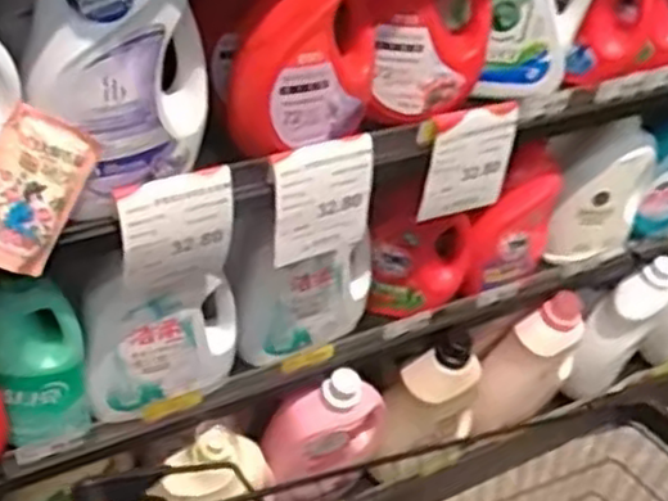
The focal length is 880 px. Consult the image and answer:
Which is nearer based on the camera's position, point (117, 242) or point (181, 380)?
point (117, 242)

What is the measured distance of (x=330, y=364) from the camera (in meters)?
1.337

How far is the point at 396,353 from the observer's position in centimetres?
147.1

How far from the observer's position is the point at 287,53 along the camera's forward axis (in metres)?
0.973

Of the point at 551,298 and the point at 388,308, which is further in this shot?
the point at 551,298

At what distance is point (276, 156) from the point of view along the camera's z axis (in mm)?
1021

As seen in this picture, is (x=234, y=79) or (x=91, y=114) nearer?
(x=91, y=114)

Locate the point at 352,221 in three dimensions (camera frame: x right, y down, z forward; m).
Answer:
(0.023, -0.036, 1.116)

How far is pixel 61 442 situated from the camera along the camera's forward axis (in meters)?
1.111

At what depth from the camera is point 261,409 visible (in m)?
1.363

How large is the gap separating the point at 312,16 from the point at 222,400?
561mm

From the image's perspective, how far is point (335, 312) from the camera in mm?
1284

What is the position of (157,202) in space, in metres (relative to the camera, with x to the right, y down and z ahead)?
(-0.195, -0.053, 0.961)

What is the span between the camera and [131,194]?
0.942 m

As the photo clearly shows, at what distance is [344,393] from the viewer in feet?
4.299

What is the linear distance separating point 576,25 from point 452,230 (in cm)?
33.3

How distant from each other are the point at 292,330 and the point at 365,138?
327mm

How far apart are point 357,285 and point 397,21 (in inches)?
16.63

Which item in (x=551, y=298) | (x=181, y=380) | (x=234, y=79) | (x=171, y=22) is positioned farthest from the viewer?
(x=551, y=298)

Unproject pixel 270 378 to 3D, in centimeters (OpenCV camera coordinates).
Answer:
(-9.4, 18.8, 127.6)

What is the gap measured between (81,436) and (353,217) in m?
0.459

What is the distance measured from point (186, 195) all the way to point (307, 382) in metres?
0.458

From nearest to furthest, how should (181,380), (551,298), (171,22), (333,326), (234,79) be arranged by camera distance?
1. (171,22)
2. (234,79)
3. (181,380)
4. (333,326)
5. (551,298)
